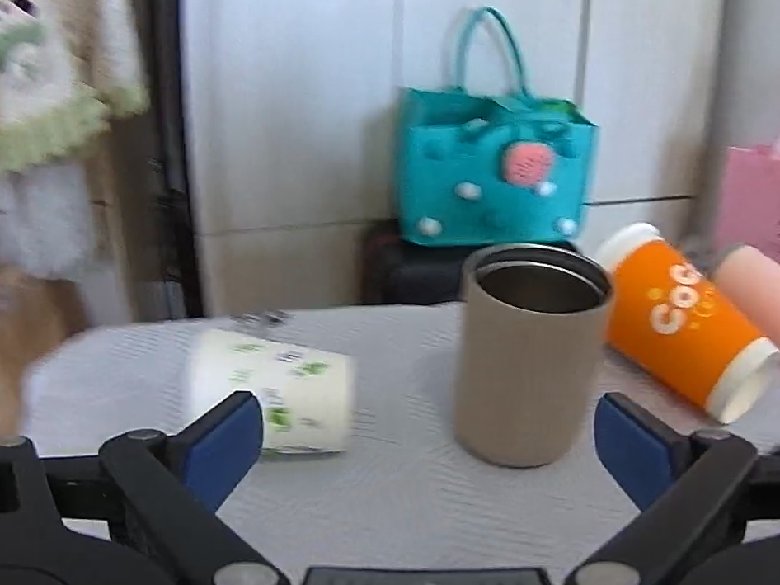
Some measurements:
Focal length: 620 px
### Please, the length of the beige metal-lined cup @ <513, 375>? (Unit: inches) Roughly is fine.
5 in

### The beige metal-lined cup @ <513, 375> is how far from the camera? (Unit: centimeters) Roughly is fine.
29 cm

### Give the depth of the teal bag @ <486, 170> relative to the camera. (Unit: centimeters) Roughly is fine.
88 cm

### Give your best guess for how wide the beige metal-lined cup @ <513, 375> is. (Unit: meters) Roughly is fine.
0.07 m

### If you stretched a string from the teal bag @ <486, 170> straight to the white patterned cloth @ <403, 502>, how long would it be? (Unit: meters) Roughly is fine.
0.65 m

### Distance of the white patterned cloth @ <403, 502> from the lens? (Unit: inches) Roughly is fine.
12 in

